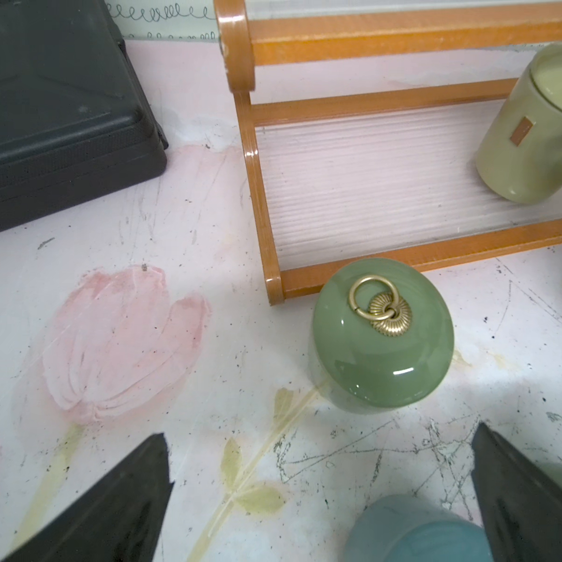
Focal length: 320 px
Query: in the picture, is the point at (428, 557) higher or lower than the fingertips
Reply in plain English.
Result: In the picture, the point at (428, 557) appears lower than the fingertips.
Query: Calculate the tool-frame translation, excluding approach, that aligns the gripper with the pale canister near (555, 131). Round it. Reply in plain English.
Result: The alignment correction needed for the pale canister near (555, 131) in the gripper's own frame is 16 centimetres to the right and 7 centimetres up.
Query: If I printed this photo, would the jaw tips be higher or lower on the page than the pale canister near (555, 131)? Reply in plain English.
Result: The jaw tips are lower in the photo.
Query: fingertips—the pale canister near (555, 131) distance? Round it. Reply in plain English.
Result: The gap from the gripper tips to the pale canister near (555, 131) is around 25 centimetres.
